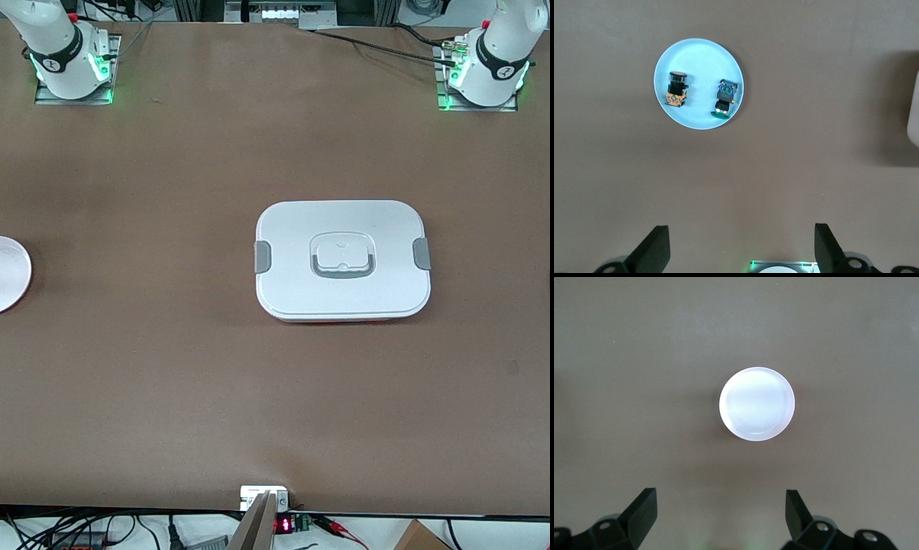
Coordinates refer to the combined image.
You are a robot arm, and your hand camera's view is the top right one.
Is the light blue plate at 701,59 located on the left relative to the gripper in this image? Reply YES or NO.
YES

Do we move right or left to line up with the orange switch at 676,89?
left

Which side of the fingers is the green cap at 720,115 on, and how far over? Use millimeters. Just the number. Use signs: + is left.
72

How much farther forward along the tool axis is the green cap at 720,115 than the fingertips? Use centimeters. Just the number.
35.7

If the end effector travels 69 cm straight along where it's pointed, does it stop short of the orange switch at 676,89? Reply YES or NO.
NO

